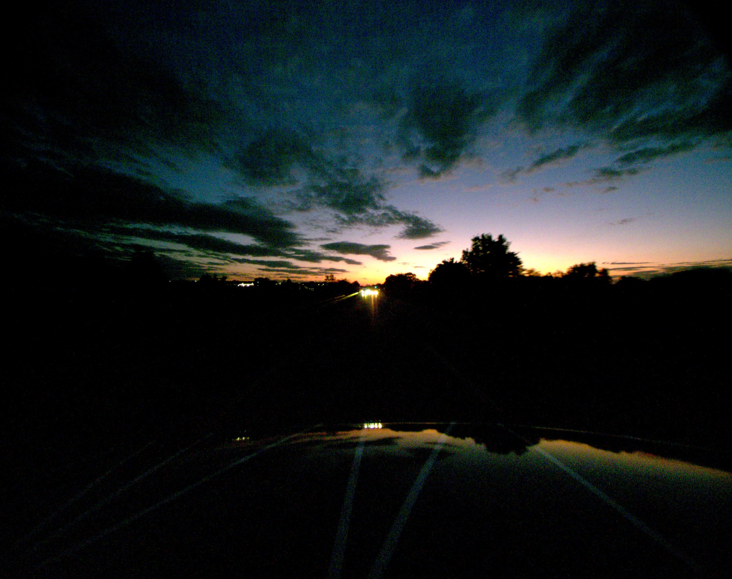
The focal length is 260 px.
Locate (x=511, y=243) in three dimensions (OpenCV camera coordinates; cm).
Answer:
(2325, -780, 4135)

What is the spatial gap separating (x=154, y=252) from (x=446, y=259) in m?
63.3

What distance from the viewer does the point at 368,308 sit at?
22.2 m

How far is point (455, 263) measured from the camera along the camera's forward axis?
6246 centimetres

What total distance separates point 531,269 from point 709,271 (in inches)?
593

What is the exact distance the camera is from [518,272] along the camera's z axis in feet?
127

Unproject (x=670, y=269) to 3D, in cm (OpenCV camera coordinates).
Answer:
(4262, -326, 3614)

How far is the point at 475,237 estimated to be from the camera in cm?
4524

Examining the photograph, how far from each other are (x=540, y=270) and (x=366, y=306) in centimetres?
2425

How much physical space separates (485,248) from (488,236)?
2.51 m

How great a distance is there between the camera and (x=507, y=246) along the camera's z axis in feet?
132

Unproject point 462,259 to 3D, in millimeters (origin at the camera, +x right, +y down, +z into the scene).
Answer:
(19189, -6601, 51938)

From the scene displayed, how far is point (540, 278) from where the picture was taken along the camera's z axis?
33.0 meters

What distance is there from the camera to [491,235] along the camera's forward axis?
44674 mm

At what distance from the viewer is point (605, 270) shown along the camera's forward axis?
251 ft

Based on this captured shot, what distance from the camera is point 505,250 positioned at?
40511 millimetres

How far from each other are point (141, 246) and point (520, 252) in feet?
217
